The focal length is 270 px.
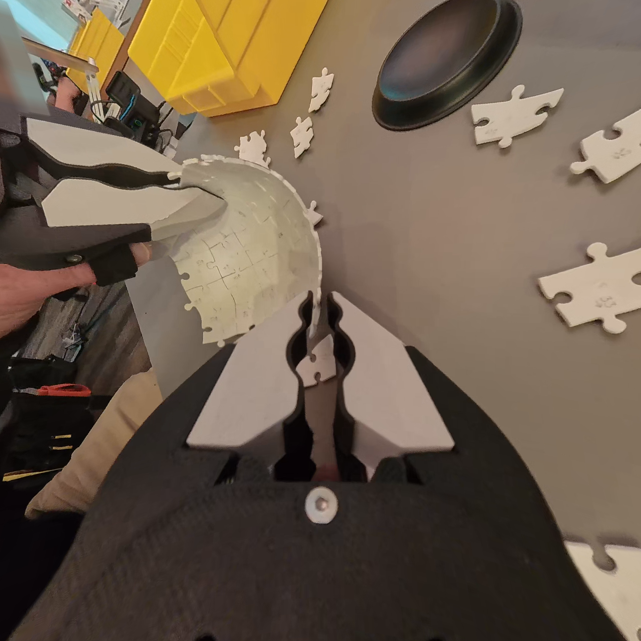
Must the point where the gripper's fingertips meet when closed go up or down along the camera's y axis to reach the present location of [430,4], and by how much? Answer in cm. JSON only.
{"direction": "up", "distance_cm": 21.8}

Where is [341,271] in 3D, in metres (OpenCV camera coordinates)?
(0.015, -0.034, 0.184)

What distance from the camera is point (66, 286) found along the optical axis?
15.5 centimetres

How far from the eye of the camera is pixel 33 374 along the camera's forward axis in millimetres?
2303

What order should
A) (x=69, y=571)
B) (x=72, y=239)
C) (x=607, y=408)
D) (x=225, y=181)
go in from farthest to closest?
(x=225, y=181), (x=72, y=239), (x=607, y=408), (x=69, y=571)

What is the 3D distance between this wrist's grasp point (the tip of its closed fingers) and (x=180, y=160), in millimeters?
436

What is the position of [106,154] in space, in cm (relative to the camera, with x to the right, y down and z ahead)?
(-11.7, -9.1, 14.7)

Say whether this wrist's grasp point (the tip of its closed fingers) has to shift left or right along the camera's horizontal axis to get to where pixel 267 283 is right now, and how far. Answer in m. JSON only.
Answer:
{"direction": "left", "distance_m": 0.040}

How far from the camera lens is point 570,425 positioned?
10.1 centimetres

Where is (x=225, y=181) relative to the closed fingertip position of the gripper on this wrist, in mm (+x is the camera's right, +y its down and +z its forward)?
(-57, -67, 6)

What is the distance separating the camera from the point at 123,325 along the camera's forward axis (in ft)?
7.34

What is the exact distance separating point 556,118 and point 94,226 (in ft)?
0.76

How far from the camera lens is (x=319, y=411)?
0.543 ft

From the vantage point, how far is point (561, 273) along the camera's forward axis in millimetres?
112

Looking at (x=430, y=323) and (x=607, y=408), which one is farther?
(x=430, y=323)

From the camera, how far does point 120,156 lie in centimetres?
15.1

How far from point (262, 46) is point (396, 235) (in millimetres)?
250

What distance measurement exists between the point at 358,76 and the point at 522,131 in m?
0.16

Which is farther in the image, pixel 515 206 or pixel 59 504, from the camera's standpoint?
pixel 59 504

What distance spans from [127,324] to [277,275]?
2.51 meters

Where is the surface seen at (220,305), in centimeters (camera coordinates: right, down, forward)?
(-7.6, -1.2, 20.4)

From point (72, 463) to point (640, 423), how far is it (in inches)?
20.60

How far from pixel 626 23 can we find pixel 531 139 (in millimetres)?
59

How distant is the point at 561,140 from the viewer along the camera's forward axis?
0.418ft

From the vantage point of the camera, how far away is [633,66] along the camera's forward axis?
118 mm

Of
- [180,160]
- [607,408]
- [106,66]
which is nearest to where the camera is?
[607,408]
